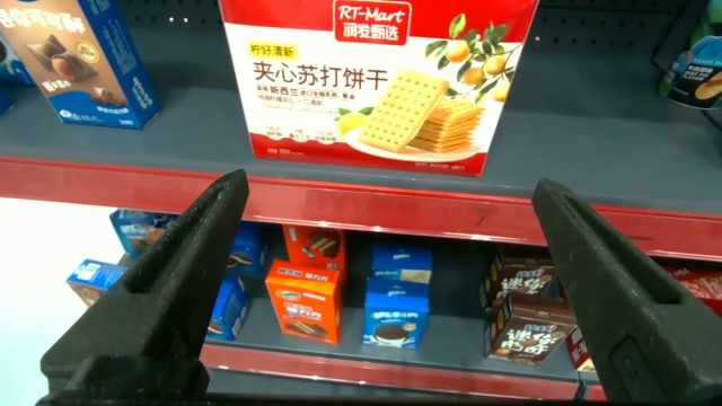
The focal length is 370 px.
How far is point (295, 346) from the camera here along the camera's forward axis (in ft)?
1.979

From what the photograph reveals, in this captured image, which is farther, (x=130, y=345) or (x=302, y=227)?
(x=302, y=227)

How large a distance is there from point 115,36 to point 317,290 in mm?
355

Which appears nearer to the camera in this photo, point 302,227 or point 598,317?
point 598,317

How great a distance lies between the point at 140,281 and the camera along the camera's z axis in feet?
0.274

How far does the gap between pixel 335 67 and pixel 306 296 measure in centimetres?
34.7

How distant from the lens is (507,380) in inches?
23.29

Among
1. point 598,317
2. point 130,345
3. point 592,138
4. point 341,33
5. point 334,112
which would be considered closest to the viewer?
point 130,345

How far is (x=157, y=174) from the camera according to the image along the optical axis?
317mm

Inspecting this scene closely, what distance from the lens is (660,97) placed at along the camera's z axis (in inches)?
16.43

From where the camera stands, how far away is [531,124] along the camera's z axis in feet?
1.208

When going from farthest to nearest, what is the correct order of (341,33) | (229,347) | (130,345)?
(229,347) > (341,33) > (130,345)

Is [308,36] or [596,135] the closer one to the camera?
[308,36]

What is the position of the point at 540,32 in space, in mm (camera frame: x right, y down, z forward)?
(235, -229, 476)

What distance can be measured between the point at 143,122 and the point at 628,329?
15.52 inches

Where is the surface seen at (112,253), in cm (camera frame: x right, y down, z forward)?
(-48.9, 8.9, 72.2)

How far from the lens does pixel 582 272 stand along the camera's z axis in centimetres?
9.9

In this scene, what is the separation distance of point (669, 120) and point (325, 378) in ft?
1.908

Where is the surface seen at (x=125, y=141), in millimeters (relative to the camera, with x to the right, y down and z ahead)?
(-215, -61, 336)

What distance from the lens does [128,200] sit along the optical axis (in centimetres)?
33.2

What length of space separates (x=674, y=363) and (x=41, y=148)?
437 millimetres

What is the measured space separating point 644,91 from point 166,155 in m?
0.520

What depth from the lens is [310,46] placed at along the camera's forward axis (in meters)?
0.247
